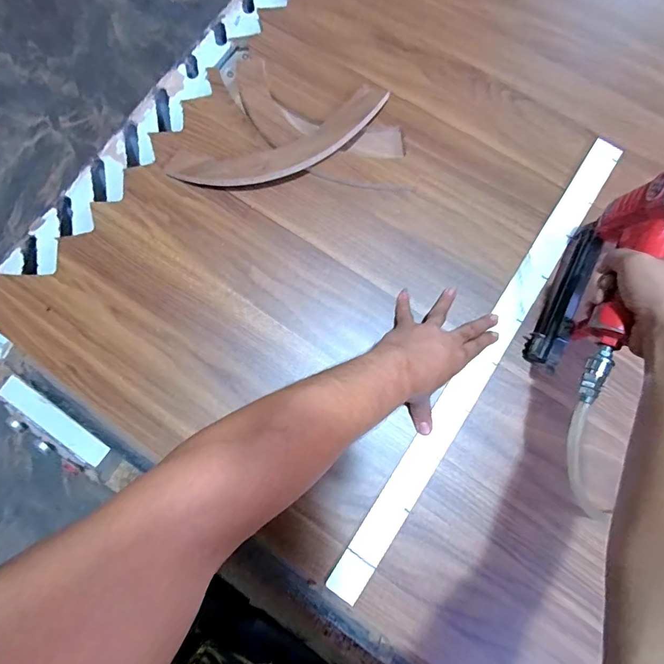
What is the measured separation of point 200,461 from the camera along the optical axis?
0.806 feet

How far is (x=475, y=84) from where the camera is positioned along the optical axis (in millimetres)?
623

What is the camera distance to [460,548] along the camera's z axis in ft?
1.661

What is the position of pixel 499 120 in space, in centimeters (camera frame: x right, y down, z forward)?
(25.7, -32.4, 61.1)

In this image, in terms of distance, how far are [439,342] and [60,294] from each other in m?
0.525

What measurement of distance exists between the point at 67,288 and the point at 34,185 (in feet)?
4.931

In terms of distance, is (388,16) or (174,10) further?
(174,10)

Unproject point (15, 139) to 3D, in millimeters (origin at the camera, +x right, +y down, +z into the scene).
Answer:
(-1398, -851, 1737)

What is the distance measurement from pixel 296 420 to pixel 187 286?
1.160ft

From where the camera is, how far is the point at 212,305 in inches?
22.26

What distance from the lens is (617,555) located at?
300 millimetres

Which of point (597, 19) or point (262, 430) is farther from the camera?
point (597, 19)

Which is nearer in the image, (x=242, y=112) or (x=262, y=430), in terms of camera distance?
(x=262, y=430)

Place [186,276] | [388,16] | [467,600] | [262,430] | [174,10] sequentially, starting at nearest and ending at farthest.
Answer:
[262,430] → [467,600] → [186,276] → [388,16] → [174,10]

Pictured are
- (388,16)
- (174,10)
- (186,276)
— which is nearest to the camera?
(186,276)

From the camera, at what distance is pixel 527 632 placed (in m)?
0.482

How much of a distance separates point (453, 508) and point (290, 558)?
0.220 metres

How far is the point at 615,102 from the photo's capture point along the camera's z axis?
0.610 meters

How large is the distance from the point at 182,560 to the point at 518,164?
2.110 ft

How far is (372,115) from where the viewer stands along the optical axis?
0.597 metres

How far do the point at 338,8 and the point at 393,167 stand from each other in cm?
30.3

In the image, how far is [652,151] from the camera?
0.590m

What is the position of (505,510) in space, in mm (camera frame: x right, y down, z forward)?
(218, 225, 517)
